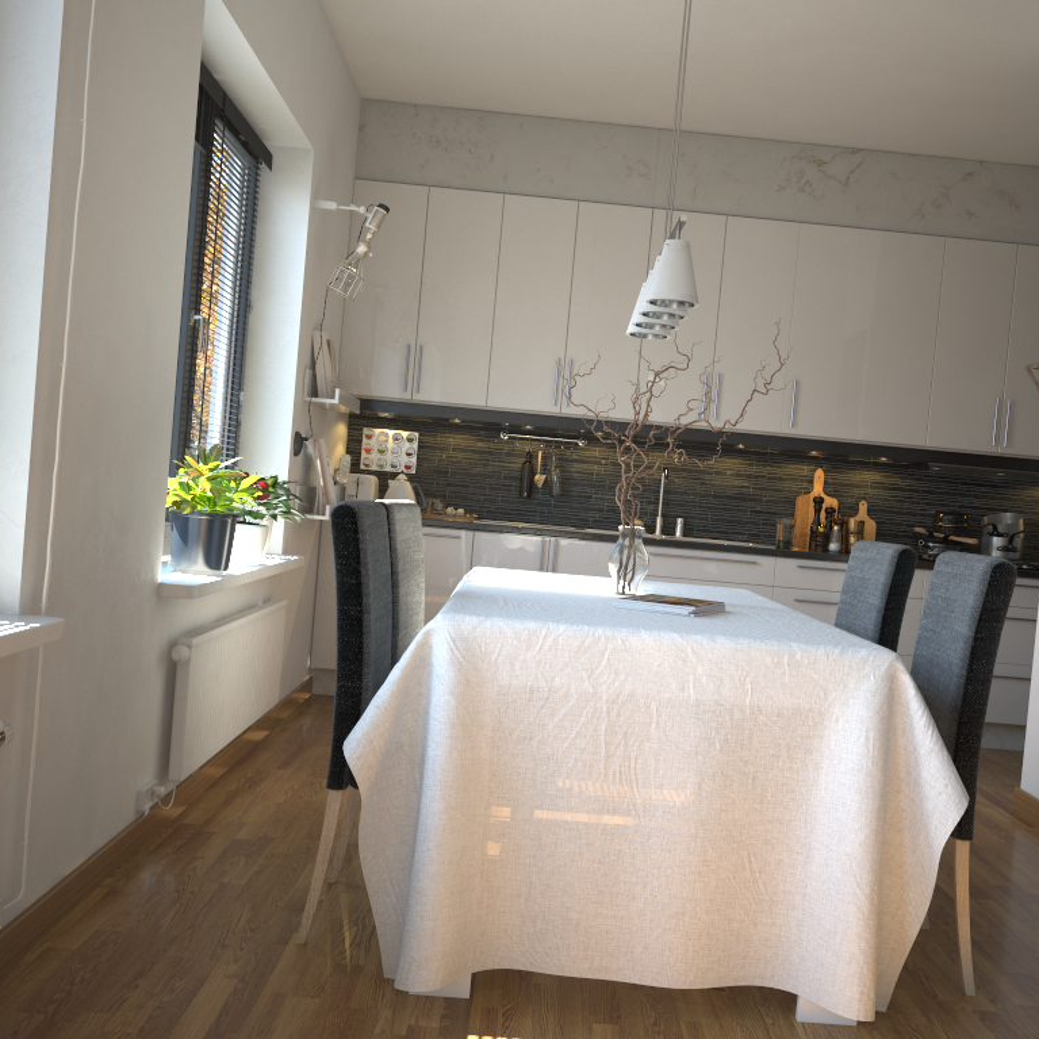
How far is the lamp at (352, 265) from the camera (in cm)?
477.2
